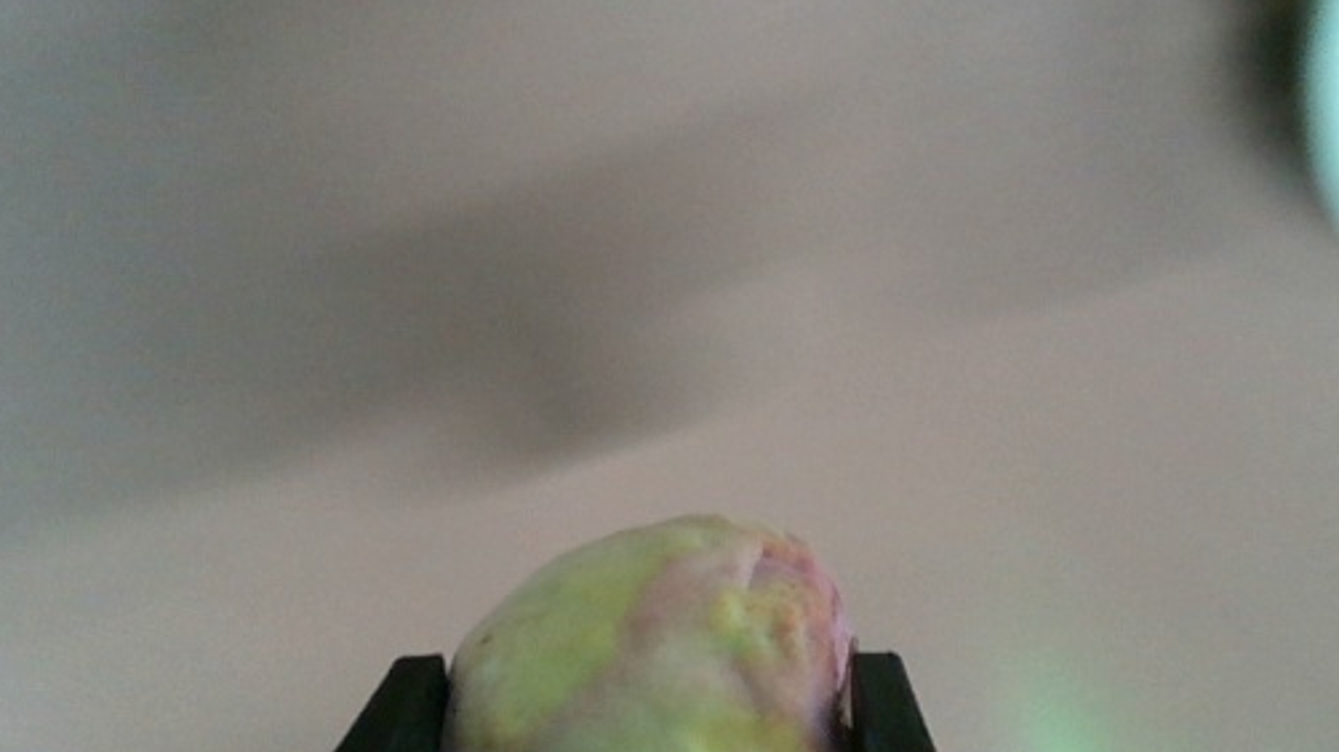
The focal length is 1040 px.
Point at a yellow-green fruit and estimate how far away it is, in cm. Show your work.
Position in the image: (646, 732)
Endpoints: (446, 737), (841, 737)
Apparent size = 841 − 446 = 395 px
Actual size ≈ 5.3 cm
Depth = focal length × actual size / apparent size = 1040 × 5.3 / 395 = 14.0 cm
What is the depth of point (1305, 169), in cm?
26.1
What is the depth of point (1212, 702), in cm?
45.3
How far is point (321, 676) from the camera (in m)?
0.35
